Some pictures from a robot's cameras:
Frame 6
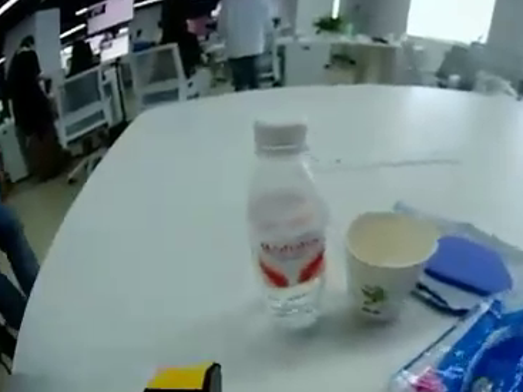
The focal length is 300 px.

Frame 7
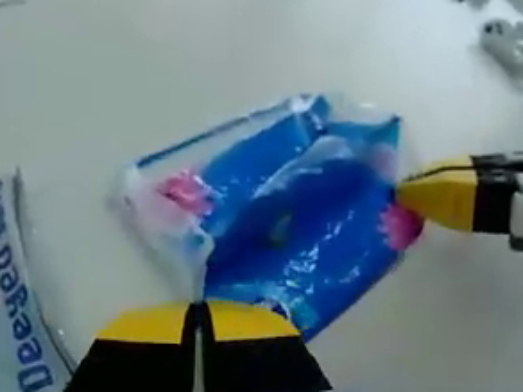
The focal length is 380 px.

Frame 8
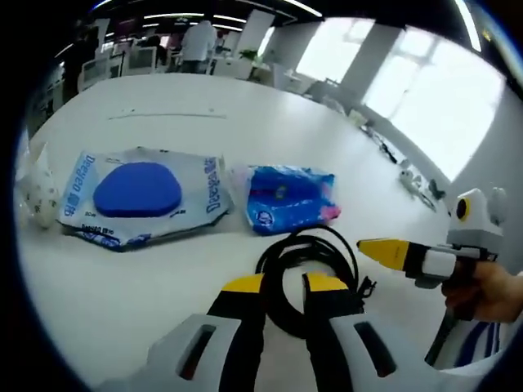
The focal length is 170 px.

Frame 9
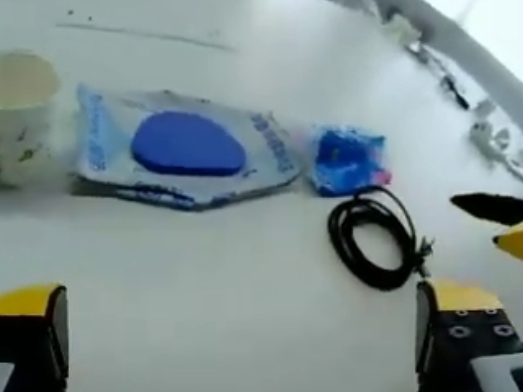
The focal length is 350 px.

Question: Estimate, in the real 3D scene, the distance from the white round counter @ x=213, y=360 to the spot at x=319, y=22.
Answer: Roughly 0.865 meters in a straight line.

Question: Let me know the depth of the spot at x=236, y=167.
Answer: That's 0.320 meters.

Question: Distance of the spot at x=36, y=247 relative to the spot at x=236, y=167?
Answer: 0.188 meters or so.

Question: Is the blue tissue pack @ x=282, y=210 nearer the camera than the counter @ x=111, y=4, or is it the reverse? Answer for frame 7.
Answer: The nearer one is the blue tissue pack.

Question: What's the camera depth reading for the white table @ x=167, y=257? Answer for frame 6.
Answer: About 0.352 meters from the camera.

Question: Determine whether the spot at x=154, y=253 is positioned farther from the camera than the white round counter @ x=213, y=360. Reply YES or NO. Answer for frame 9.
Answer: YES

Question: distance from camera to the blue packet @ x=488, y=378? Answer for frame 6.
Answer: Around 0.143 meters.

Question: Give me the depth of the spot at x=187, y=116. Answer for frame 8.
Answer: About 0.289 meters.

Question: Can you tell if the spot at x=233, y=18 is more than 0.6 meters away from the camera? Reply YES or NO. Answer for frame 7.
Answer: NO

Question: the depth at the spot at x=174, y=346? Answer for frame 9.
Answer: The spot at x=174, y=346 sits about 0.203 meters away.

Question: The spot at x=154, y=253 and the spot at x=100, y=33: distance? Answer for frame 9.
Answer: Best guess: 0.323 meters.

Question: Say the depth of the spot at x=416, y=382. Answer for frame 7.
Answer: Somewhere near 0.166 meters.

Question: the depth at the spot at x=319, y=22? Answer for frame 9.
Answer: The camera is 0.835 meters from the spot at x=319, y=22.

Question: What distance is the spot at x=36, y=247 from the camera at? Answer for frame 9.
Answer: That's 0.198 meters.

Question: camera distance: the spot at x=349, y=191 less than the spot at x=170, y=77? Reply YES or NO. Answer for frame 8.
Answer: YES

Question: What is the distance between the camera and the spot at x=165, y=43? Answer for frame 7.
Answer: I'd say 0.241 meters.

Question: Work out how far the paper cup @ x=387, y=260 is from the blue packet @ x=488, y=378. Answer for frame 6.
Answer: Around 0.123 meters.

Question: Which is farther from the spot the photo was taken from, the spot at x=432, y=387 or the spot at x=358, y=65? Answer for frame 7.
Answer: I'd go with the spot at x=358, y=65.

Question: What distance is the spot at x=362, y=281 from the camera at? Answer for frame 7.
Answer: About 0.178 meters.

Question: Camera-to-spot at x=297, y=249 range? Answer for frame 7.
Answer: It's about 0.163 meters away.

